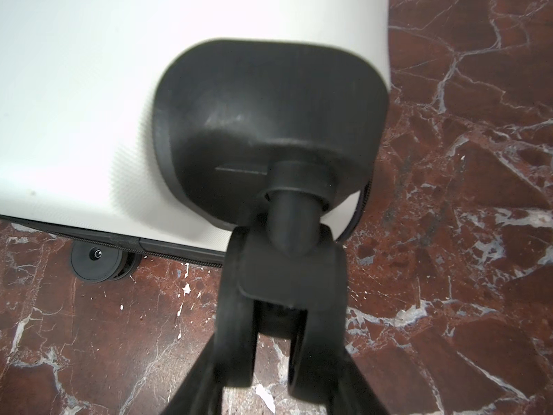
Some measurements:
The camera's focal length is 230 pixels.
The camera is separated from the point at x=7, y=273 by 30.6 cm.
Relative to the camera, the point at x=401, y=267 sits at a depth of 24.5 cm.
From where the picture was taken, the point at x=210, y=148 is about 6.7 cm away.
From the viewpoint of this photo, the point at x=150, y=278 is 27.7 cm away.
